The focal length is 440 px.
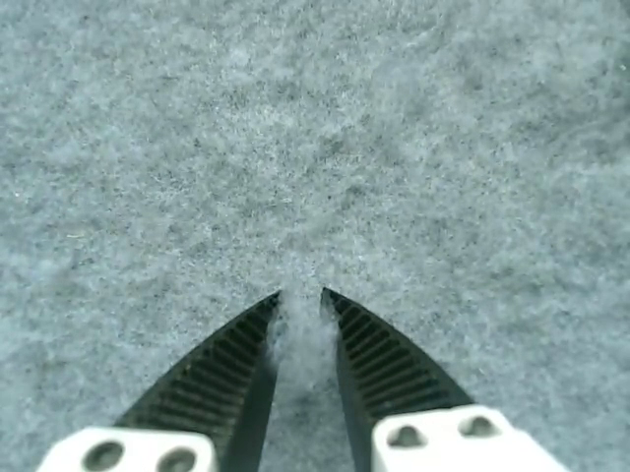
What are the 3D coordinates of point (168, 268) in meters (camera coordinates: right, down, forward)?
(-0.046, 0.011, 0.141)

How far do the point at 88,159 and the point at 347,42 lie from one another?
3.65 inches

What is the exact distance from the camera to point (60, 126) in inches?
5.81

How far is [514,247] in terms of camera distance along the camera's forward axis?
0.438 feet

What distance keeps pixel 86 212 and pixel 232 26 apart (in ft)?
0.254

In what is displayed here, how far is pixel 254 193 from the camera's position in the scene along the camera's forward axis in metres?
0.141

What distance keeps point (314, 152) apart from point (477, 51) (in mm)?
60

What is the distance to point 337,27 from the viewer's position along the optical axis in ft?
0.471

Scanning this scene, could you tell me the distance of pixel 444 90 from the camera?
0.139 meters

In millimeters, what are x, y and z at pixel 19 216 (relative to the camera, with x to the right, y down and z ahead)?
(-97, -6, 146)

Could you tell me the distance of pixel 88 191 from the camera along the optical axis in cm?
14.5

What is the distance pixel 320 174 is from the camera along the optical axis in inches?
5.51

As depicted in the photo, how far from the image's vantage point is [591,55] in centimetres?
13.7

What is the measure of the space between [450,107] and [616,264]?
0.222 feet

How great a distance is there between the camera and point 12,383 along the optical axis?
0.464 feet

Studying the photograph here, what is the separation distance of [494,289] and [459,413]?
6.0 centimetres

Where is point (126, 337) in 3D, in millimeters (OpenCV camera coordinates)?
(-59, 32, 140)

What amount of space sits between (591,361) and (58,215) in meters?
0.170
